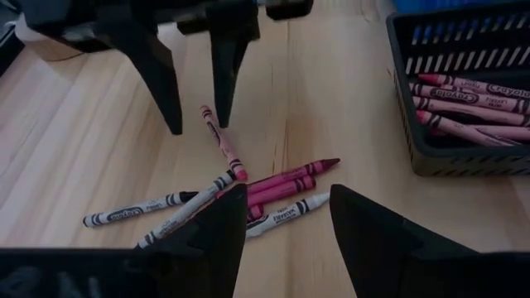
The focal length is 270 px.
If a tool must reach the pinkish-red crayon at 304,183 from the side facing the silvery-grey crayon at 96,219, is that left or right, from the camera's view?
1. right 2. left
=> 2
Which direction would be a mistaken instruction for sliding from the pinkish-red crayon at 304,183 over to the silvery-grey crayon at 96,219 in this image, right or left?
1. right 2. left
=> 1
